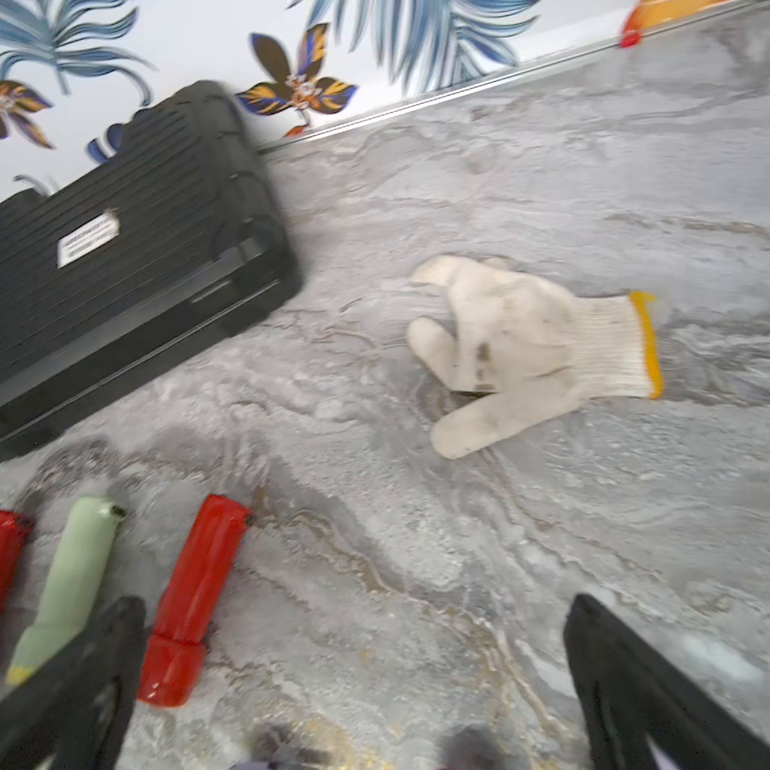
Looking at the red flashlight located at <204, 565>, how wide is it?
0.035 m.
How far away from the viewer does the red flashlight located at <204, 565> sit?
0.300 m.
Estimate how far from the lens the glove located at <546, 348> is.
0.302 m.
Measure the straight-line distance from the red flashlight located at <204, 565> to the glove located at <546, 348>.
0.278 m.
